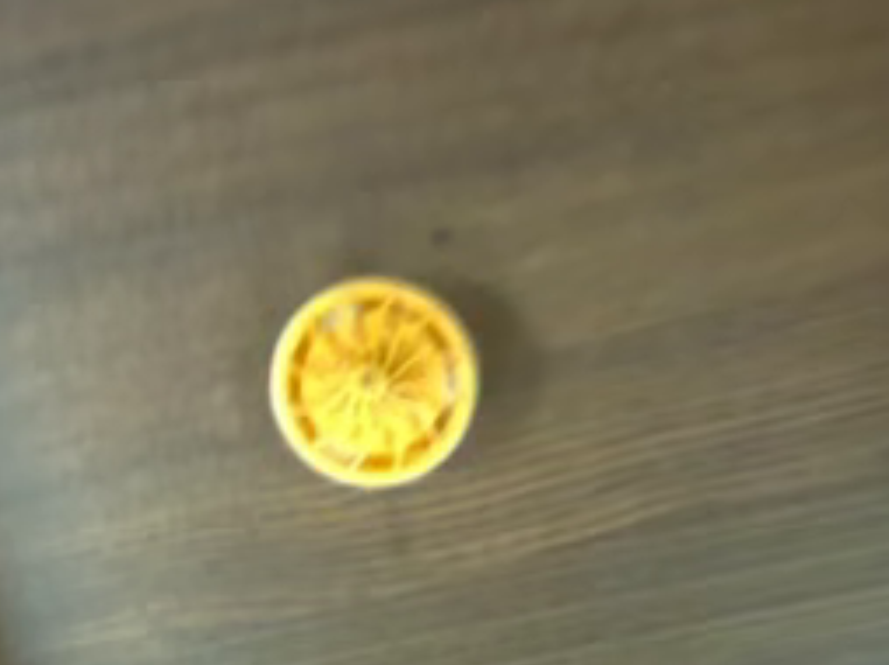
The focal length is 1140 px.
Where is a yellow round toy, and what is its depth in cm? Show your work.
Position in the image: (379, 351)
Opposite edges: (273, 357), (473, 407)
Size in pixels = sqrt((473 - 273)^2 + (407 - 357)^2) = 206 px
Real size: about 5.1 cm
Depth = focal length * real size / size in pixels = 1140 * 5.1 / 206 = 28.2 cm
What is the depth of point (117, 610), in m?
0.313
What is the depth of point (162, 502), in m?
0.310
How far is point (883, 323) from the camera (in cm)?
30.7
